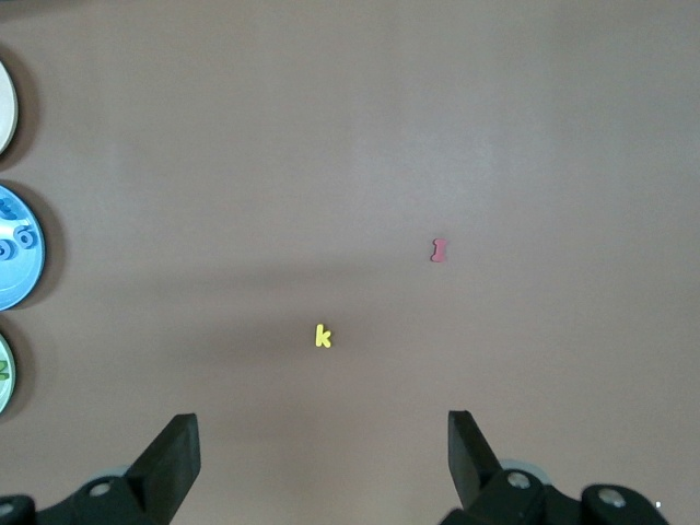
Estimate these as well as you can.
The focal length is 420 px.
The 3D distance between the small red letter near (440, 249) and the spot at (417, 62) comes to 10.4 inches.
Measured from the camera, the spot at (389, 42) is 23.0 inches away.
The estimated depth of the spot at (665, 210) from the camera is 23.3 inches.
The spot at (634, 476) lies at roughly 25.1 inches from the camera.
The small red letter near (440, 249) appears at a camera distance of 24.1 inches.
